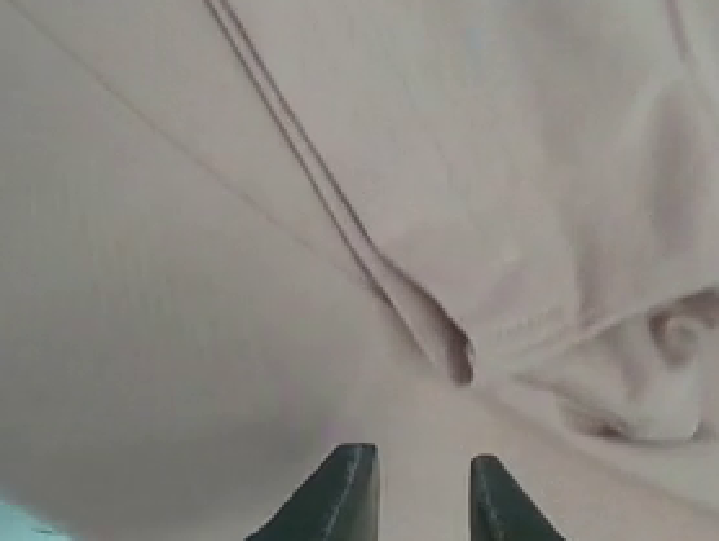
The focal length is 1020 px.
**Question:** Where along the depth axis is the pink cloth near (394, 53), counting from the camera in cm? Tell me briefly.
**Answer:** I'd say 18.0 centimetres.

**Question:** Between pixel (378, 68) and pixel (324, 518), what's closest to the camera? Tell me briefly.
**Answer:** It looks like pixel (324, 518) is nearer.

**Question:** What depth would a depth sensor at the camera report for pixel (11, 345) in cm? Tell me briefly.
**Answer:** It's roughly 17.5 centimetres from the lens.

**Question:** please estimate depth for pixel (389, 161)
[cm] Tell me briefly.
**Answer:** I'd say 18.4 centimetres.

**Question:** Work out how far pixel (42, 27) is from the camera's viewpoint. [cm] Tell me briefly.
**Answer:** Looks like 17.2 centimetres.

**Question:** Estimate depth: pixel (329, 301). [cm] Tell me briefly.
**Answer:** Around 19.0 centimetres.

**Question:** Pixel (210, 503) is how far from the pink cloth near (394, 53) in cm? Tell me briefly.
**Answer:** The distance is about 9.0 centimetres.

